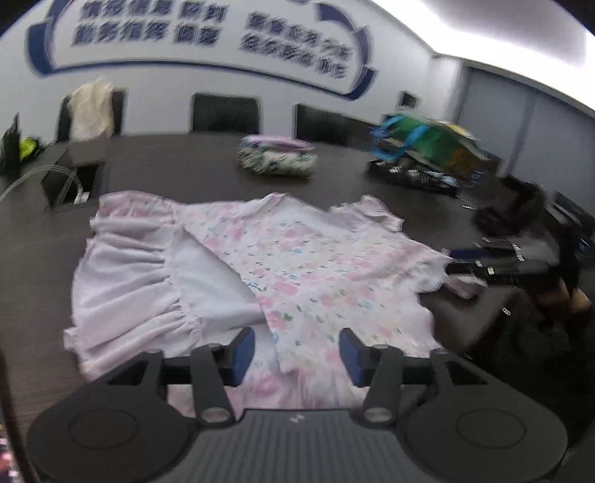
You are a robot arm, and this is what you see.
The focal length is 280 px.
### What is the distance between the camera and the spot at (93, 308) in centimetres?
18.1 centimeters.

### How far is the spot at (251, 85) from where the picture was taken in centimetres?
212.4 centimeters.

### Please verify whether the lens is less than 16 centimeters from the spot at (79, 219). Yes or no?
No.

